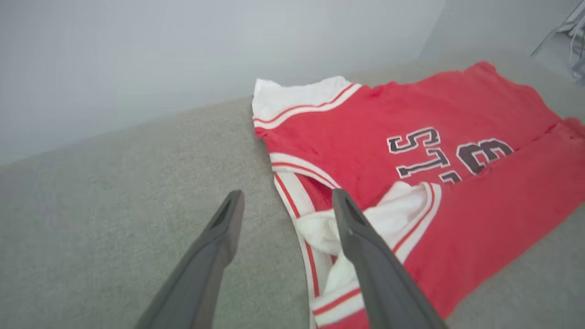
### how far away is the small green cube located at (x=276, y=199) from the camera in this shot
I don't see a small green cube.

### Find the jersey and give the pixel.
(x=411, y=114)

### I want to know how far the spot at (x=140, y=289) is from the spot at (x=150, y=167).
12.2 cm.

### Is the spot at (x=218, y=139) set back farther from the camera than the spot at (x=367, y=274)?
Yep.

